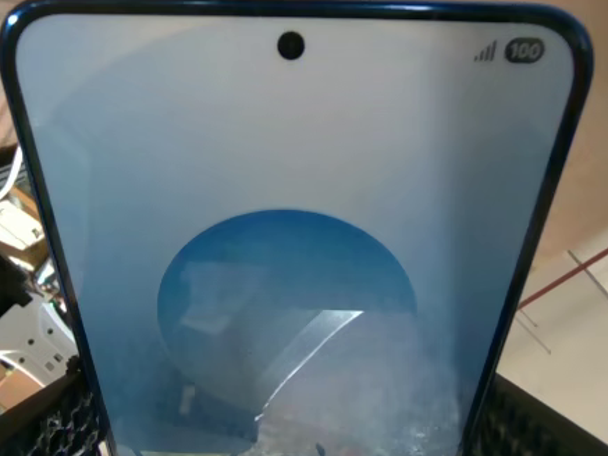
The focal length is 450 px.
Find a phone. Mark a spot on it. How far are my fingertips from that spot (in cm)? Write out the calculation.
Where the fingertips would meet: pixel (282, 392), depth ~ 9.5 cm
Phone: pixel (298, 150), depth ~ 6.6 cm
Forward = object depth - fingertip depth = 6.6 - 9.5 = -2.9 cm
Right of the fingertips ~ 0.3 cm
Down from the fingertips ~ -4.6 cm
Total distance = sqrt(forward**2 + right**2 + down**2) = sqrt((-2.9)**2 + 0.3**2 + (-4.6)**2) = 5.4 cm
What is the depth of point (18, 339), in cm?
44.6
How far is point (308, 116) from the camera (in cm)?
6.3
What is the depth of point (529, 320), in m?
3.347
